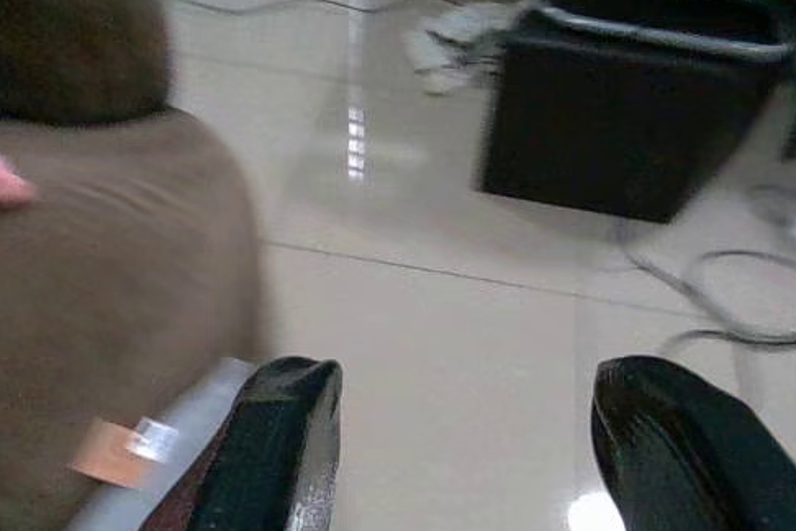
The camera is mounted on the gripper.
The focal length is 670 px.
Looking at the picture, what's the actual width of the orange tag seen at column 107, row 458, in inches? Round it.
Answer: about 2 in
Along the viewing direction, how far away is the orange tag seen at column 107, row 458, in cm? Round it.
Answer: about 51 cm
